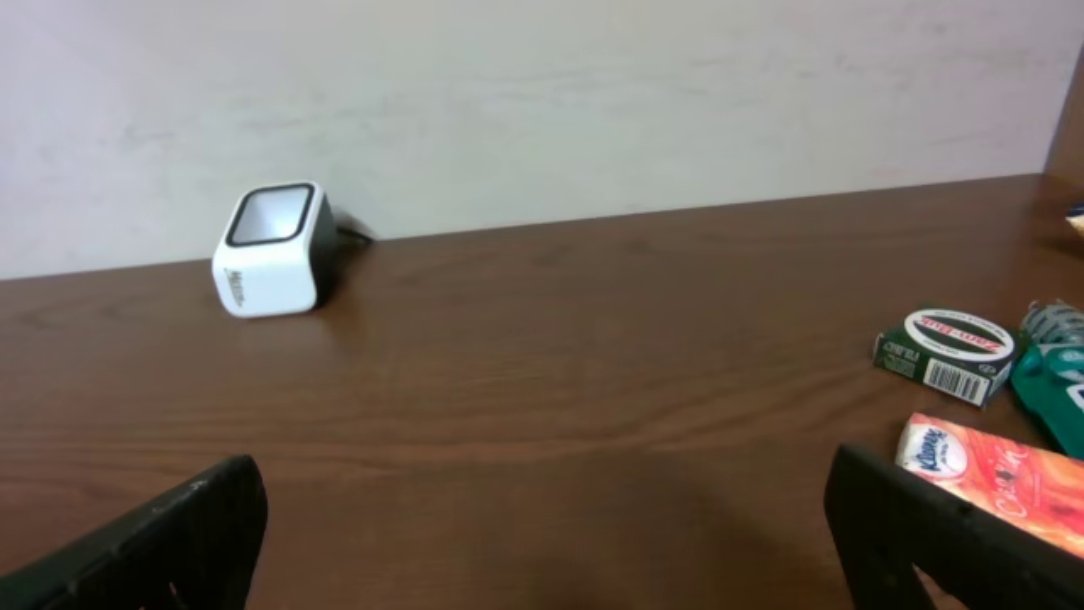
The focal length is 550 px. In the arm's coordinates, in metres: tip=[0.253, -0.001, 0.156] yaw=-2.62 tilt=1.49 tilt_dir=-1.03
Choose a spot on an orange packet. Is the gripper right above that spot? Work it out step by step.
Orange packet: at (1022, 482)
Where the gripper would land: below the image
Gap right in the image ≈ 0.206 m
Gap up in the image ≈ 0.115 m
Image right, in the arm's axes = (cos(yaw), sin(yaw)) = (cos(-2.62), sin(-2.62)) = (-0.867, -0.498)
Image up, in the arm's axes = (-sin(yaw), cos(yaw)) = (0.498, -0.867)
Move = gap right × image right + gap up × image up = 0.206 × (-0.867, -0.498) + 0.115 × (0.498, -0.867) = (-0.121, -0.202) m
New position = tip + move = (0.253, -0.001) + (-0.121, -0.202) = (0.132, -0.203) m
Distance to move = √((-0.121)² + (-0.202)²) = 0.235 m
Lined up (within 0.02 m)? 0.235 ≥ 0.02, so no
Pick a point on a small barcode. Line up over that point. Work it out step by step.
Small barcode: at (957, 382)
Where the gripper would land: below the image
Gap right in the image ≈ 0.231 m
Gap up in the image ≈ 0.197 m
Image right, in the arm's axes = (cos(yaw), sin(yaw)) = (cos(-2.62), sin(-2.62)) = (-0.867, -0.498)
Image up, in the arm's axes = (-sin(yaw), cos(yaw)) = (0.498, -0.867)
Move = gap right × image right + gap up × image up = 0.231 × (-0.867, -0.498) + 0.197 × (0.498, -0.867) = (-0.102, -0.286) m
New position = tip + move = (0.253, -0.001) + (-0.102, -0.286) = (0.151, -0.287) m
Distance to move = √((-0.102)² + (-0.286)²) = 0.304 m
Already lined up (within 0.02 m)? 0.304 ≥ 0.02, so no
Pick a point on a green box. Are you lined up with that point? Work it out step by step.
Green box: at (951, 349)
Where the gripper would land: below the image
Gap right in the image ≈ 0.235 m
Gap up in the image ≈ 0.214 m
Image right, in the arm's axes = (cos(yaw), sin(yaw)) = (cos(-2.62), sin(-2.62)) = (-0.867, -0.498)
Image up, in the arm's axes = (-sin(yaw), cos(yaw)) = (0.498, -0.867)
Move = gap right × image right + gap up × image up = 0.235 × (-0.867, -0.498) + 0.214 × (0.498, -0.867) = (-0.097, -0.303) m
New position = tip + move = (0.253, -0.001) + (-0.097, -0.303) = (0.156, -0.304) m
Distance to move = √((-0.097)² + (-0.303)²) = 0.318 m
Lined up (within 0.02 m)? 0.318 ≥ 0.02, so no
